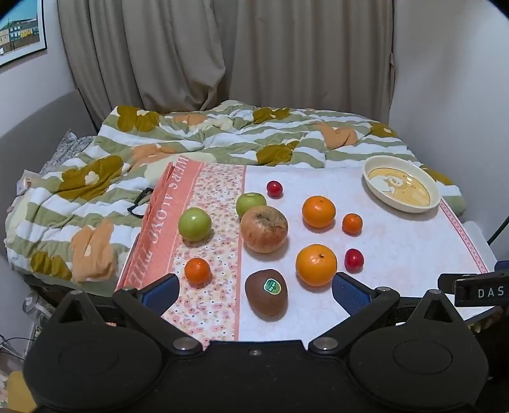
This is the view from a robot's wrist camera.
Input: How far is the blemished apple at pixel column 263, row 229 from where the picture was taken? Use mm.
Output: 327 mm
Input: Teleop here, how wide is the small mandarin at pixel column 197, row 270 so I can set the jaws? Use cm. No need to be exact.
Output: 4 cm
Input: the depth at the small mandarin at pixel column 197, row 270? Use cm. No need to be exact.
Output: 32 cm
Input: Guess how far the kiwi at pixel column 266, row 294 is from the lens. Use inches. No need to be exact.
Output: 11 in
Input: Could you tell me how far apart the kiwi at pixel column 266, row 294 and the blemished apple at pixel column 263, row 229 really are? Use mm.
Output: 92 mm
